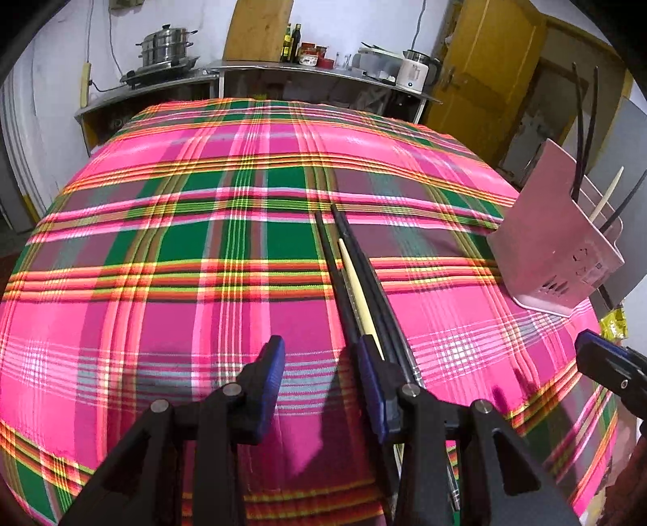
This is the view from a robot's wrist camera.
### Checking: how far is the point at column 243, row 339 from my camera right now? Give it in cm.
approximately 12.5 cm

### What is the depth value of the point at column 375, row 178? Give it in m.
approximately 0.239 m

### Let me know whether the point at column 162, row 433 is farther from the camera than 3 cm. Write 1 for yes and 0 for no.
1

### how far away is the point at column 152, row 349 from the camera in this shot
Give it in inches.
approximately 4.3 in

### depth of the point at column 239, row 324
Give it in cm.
approximately 12.9 cm

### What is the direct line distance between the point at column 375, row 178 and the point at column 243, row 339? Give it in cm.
approximately 20.3 cm

